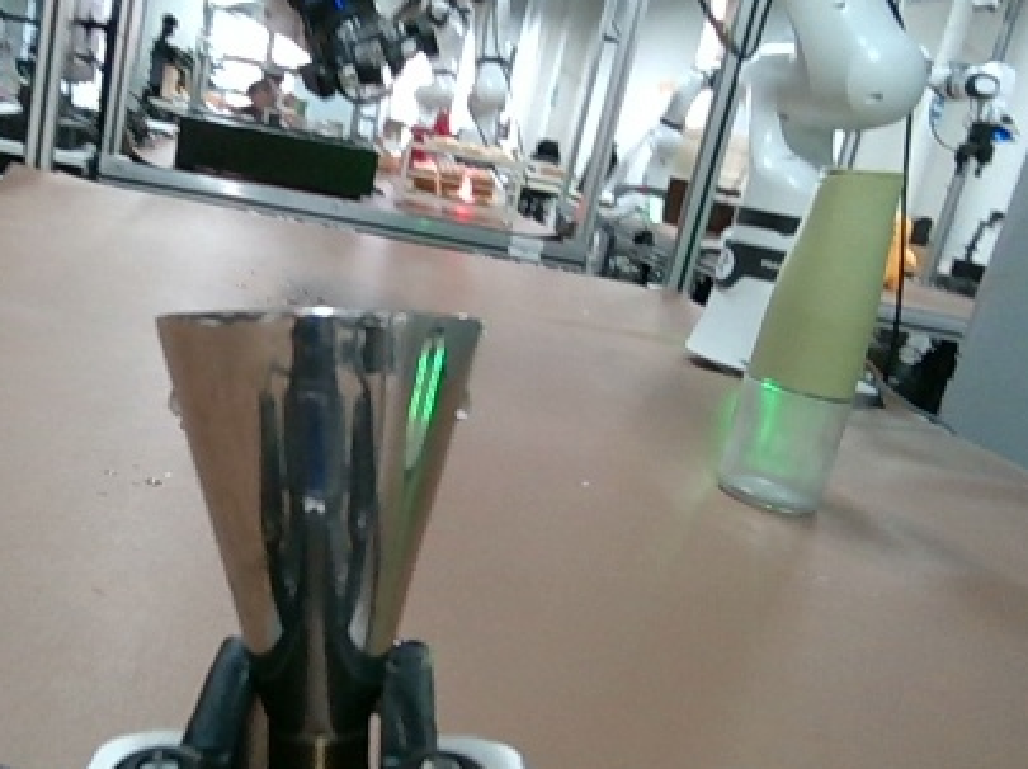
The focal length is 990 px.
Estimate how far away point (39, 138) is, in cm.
165.5
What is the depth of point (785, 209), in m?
1.084
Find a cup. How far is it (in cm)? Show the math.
Pixel: (795, 399)
Edge pixels: (766, 506), (860, 171)
Apparent span = sqrt((860 - 766)**2 + (506 - 171)**2) = 348 px
Physical span ~ 22.9 cm
Depth = focal length * physical span / apparent span = 990 * 22.9 / 348 = 65.1 cm
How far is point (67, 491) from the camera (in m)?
0.481
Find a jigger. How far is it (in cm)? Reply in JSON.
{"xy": [316, 412], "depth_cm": 12.3}
